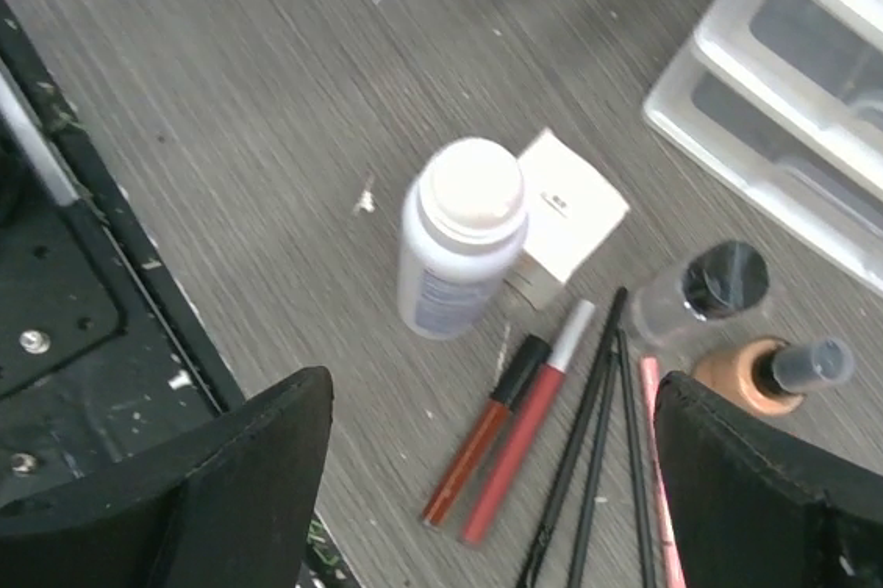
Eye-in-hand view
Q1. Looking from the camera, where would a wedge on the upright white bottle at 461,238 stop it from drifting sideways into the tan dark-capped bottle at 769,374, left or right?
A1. right

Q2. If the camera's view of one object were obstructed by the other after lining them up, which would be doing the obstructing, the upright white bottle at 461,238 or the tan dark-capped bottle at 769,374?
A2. the upright white bottle

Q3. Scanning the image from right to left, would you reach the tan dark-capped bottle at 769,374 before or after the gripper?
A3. before

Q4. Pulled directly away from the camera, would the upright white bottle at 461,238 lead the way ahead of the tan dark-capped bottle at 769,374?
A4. no

